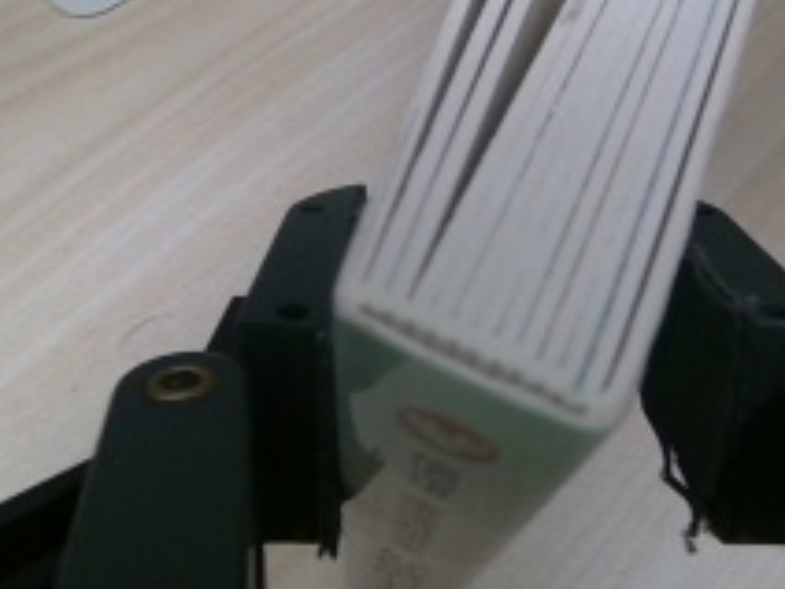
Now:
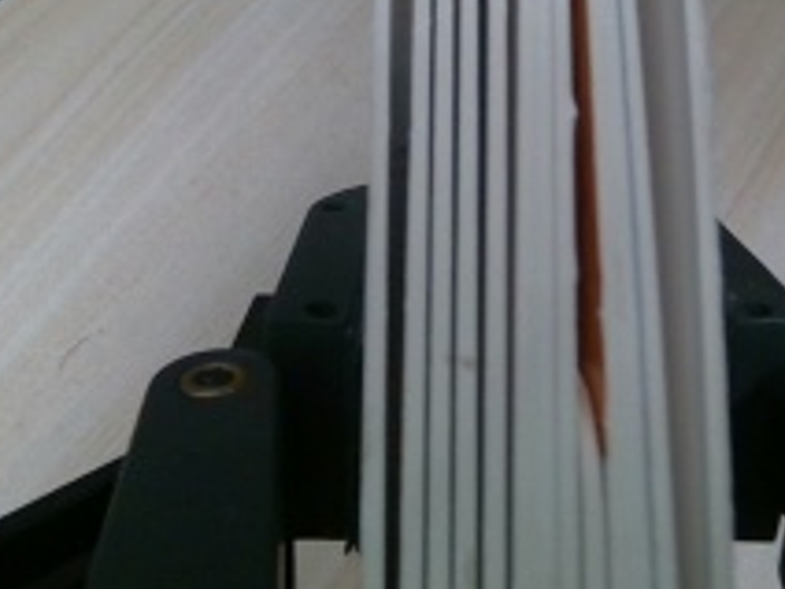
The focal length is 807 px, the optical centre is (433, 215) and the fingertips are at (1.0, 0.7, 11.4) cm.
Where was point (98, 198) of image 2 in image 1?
[186, 190]
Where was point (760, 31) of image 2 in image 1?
out of view
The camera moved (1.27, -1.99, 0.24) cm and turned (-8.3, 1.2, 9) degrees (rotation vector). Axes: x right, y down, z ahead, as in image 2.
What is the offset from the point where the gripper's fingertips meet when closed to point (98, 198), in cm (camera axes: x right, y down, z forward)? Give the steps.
Match in image 1: (186, 190)
Lens distortion: small
Corrected for the turn = (186, 190) rotated by (8.3, -1.2, -9) degrees = (154, 113)
Shift in y = 113 − 198 = -85 px
Pixels from centre = 113 − 215 = -102 px
Depth = (focal length × move down − pixels from centre × move ahead) ÷ shift = (807 × (-1.99) − (-102) × 0.24) ÷ (-85) = (-1605.93 − (-24.48)) ÷ (-85) = -1581.45 ÷ (-85) = 18.6 cm
Right of the camera = (x − centre x) × depth ÷ focal length = (98 − 433) × 18.6 ÷ 807 = -7.7 cm
Down from the camera = (y − centre y) × depth ÷ focal length = (198 − 215) × 18.6 ÷ 807 = -0.4 cm
From the fingertips = (right, down, depth) − fingertips = (-7.7, -0.4, 18.6) − (1.0, 0.7, 11.4) = (-8.7, -1.1, 7.2) cm
Between the fingers? no
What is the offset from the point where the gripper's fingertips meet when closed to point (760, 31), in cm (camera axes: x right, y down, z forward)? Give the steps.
Match in image 1: out of view, so can't triangulate
Estimated depth ≈ 21.7 cm
Right of the camera = (x − centre x) × depth ÷ focal length = (760 − 433) × 21.7 ÷ 807 = 8.8 cm
Down from the camera = (y − centre y) × depth ÷ focal length = (31 − 215) × 21.7 ÷ 807 = -4.9 cm
From the fingertips = (right, down, depth) − fingertips = (8.8, -4.9, 21.7) − (1.0, 0.7, 11.4) = (7.8, -5.6, 10.3) cm
Between the fingers? no
